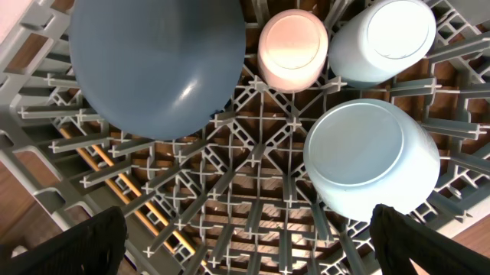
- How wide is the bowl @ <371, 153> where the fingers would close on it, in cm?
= 11.1
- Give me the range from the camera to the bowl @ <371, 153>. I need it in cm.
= 20.4
